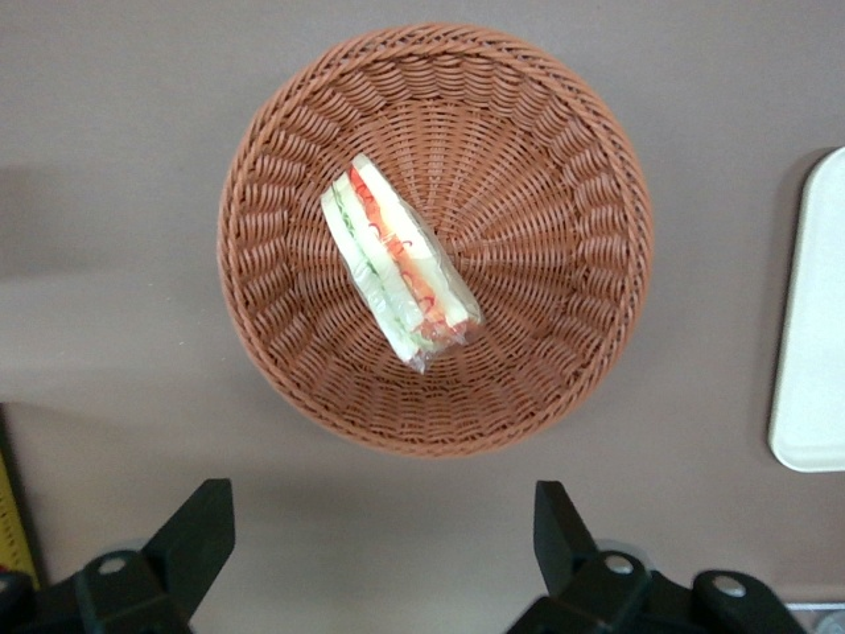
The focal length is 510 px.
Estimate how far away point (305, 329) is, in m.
0.403
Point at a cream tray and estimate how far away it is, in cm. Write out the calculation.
Location: (813, 344)
Edge pixels: (806, 180), (806, 472)
Span in the image = 472 - 180 = 292 px
Real span ~ 24.4 cm
Depth = focal length * real span / span in the image = 510 * 24.4 / 292 = 42.6 cm
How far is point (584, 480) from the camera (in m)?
0.453
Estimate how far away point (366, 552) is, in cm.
48.0
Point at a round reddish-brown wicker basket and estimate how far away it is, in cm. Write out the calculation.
Location: (555, 171)
Edge pixels: (218, 240), (651, 240)
Span in the image = 651 - 218 = 433 px
Real span ~ 28.8 cm
Depth = focal length * real span / span in the image = 510 * 28.8 / 433 = 33.9 cm
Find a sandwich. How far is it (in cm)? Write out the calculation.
Location: (395, 266)
Edge pixels: (356, 285), (432, 236)
Span in the image = sqrt((432 - 356)**2 + (285 - 236)**2) = 90 px
Real span ~ 5.5 cm
Depth = focal length * real span / span in the image = 510 * 5.5 / 90 = 31.2 cm
